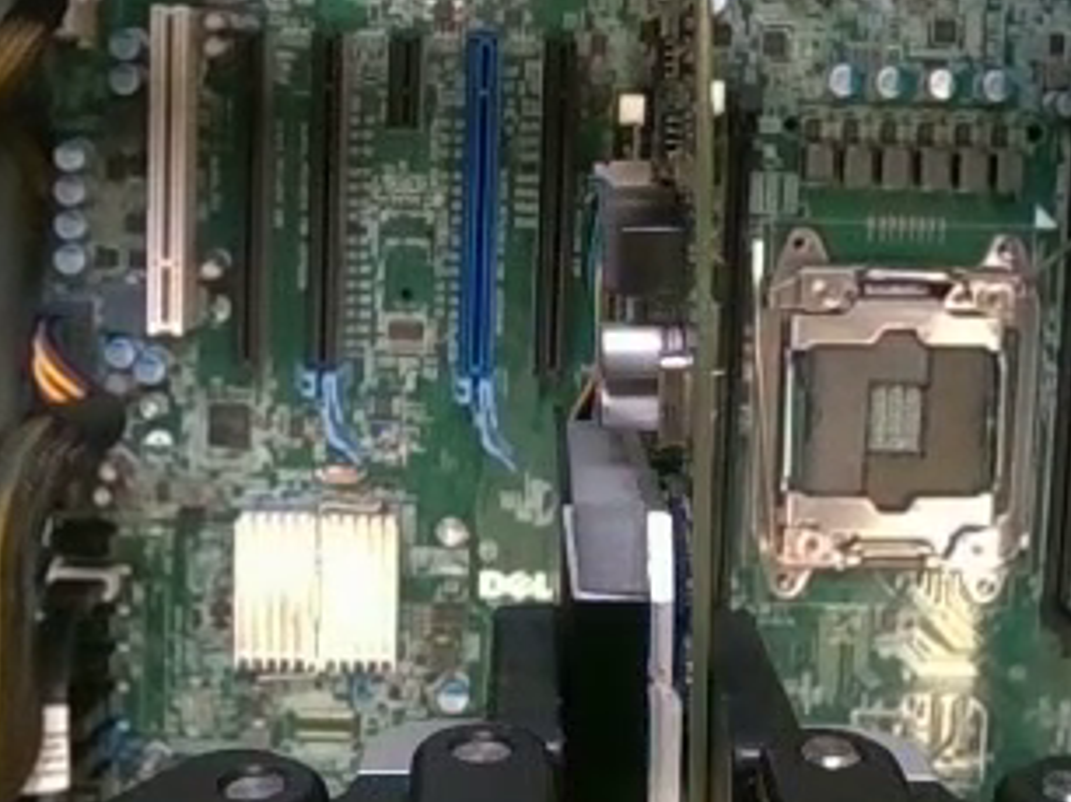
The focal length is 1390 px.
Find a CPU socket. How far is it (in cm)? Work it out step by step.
Location: (894, 369)
Opposite edges: (896, 271), (896, 569)
Size in the image = 569 - 271 = 298 px
Real size: about 8.2 cm
Depth = focal length * real size / size in the image = 1390 * 8.2 / 298 = 38.2 cm
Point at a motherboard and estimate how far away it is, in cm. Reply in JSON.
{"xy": [365, 106], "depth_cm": 36.9}
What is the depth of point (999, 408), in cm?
37.6
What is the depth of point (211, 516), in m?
0.38
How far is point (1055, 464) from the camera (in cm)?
38.1
